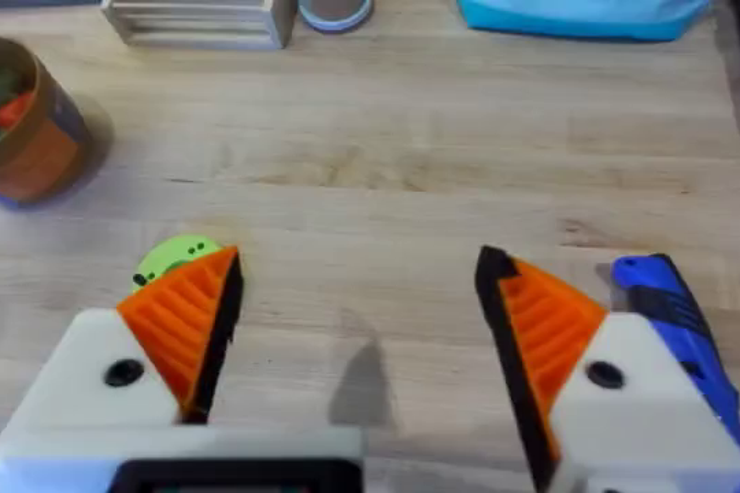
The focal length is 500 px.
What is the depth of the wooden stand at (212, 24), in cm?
53.4
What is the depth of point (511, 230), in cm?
43.5
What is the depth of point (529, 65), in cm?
49.8
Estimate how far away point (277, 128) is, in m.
0.499
